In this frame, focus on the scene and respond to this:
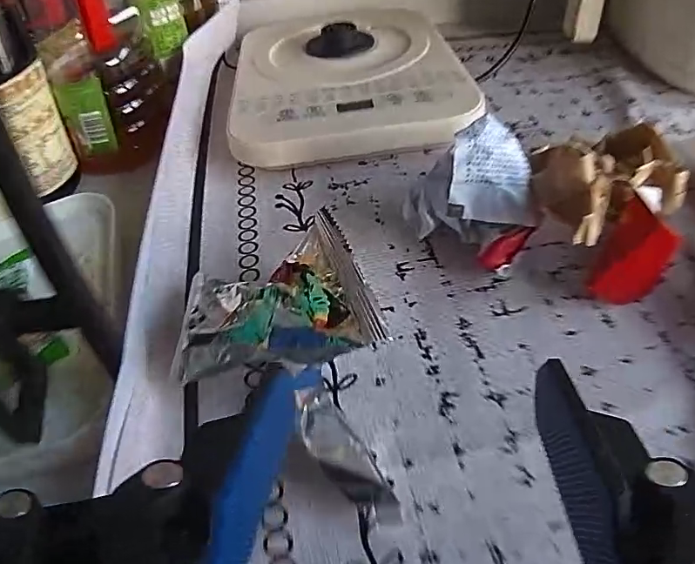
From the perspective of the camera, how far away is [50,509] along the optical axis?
7.6cm

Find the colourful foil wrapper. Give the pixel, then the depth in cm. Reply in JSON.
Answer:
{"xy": [273, 312], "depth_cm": 21.1}

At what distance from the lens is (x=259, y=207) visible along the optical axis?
31.9 cm

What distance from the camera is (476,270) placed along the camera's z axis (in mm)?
266

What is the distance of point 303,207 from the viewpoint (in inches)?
12.42

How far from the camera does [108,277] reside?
0.864ft

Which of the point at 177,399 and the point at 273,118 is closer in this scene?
the point at 177,399

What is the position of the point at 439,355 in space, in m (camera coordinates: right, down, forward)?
(0.040, 0.033, 0.234)

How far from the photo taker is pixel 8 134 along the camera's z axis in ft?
0.432

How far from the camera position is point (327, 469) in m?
0.198

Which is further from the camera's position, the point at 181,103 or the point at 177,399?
the point at 181,103

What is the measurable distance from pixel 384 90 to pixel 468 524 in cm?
27.9

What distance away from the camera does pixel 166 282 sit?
26.0 cm

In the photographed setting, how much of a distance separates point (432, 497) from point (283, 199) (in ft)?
0.652

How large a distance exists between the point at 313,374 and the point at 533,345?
0.099 metres

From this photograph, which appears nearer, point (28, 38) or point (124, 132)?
point (28, 38)

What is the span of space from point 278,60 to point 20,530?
40.5 cm

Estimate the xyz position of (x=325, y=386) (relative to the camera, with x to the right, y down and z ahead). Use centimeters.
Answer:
(-1.0, 4.5, 22.9)
